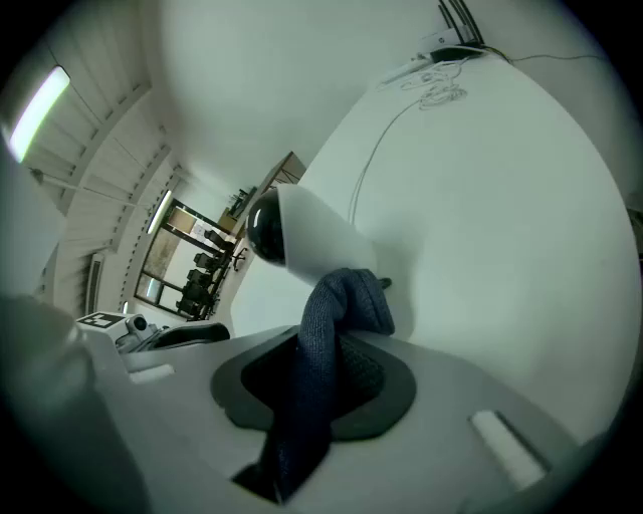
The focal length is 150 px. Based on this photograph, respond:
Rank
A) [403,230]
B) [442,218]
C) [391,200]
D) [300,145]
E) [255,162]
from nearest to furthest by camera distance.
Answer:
[442,218] < [403,230] < [391,200] < [300,145] < [255,162]

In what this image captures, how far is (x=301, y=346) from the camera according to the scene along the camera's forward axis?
0.08 m

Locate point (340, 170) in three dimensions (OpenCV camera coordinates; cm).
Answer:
(4.1, -16.7, 28.7)

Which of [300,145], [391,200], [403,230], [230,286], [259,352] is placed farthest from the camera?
[230,286]

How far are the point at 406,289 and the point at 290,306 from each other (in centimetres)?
14.8

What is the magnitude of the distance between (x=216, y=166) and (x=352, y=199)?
9.581ft

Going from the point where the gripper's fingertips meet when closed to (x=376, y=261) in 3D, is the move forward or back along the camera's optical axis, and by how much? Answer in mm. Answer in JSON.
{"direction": "forward", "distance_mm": 28}

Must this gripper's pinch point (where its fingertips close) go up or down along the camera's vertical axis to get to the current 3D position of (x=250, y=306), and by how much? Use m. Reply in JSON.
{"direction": "down", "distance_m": 0.064}

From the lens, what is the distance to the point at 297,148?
3.908ft

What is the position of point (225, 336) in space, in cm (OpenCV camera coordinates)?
(-11.0, 9.9, 14.6)

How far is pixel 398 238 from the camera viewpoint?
13.1cm

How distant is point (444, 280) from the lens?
8.7 centimetres

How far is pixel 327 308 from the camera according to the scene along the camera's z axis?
0.297 feet

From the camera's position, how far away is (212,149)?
1610 millimetres

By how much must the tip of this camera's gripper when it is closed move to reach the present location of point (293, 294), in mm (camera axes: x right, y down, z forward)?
(-30, 7, 99)

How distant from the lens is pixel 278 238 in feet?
0.33

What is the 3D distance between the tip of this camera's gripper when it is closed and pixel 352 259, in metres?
0.06

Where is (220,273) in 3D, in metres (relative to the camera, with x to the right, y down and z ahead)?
(-2.872, 0.628, 3.899)

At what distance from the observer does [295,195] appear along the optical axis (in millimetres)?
102

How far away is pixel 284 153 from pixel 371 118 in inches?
50.07

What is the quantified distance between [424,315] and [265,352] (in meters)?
0.10

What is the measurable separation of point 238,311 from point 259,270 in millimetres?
123

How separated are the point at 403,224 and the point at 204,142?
2611 millimetres

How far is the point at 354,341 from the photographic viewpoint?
77mm

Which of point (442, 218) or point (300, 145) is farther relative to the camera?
point (300, 145)

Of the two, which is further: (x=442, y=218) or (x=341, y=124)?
(x=341, y=124)
